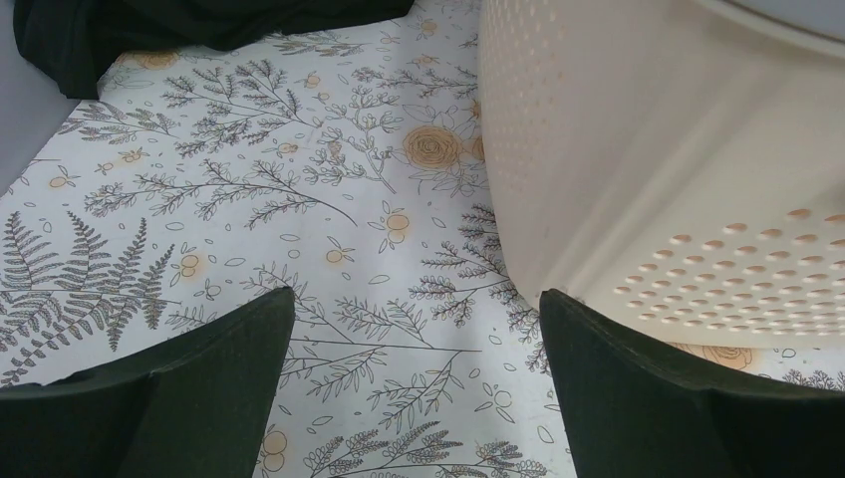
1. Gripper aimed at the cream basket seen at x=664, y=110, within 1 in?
No
